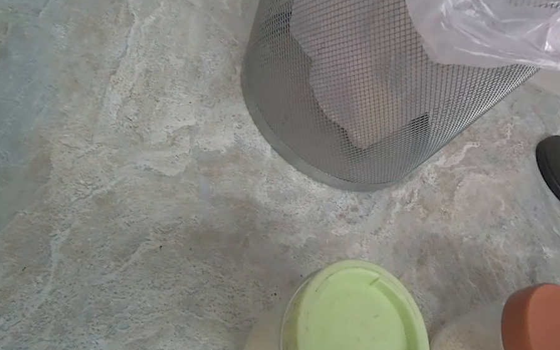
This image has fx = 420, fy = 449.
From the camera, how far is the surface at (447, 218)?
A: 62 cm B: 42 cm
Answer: B
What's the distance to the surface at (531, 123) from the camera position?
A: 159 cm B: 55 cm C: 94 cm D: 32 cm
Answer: B
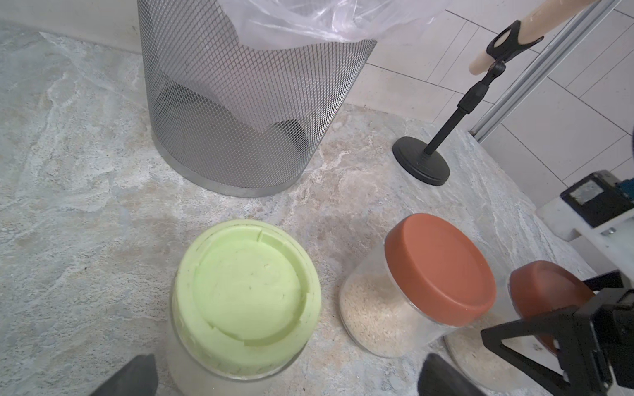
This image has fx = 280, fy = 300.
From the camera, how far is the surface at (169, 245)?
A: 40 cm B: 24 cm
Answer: B
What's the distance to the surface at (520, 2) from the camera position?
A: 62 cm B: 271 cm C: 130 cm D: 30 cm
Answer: A
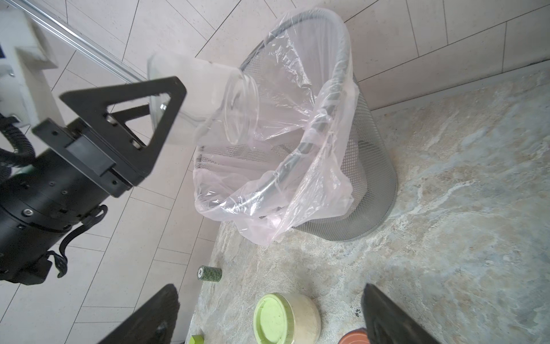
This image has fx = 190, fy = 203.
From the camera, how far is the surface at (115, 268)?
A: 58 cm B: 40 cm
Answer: A
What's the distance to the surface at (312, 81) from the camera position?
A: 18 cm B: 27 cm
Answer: B
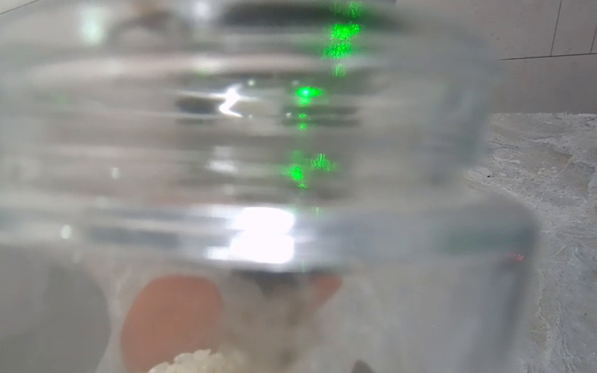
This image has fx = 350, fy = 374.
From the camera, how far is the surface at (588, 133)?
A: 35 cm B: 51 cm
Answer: B
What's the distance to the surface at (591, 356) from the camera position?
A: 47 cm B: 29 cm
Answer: B
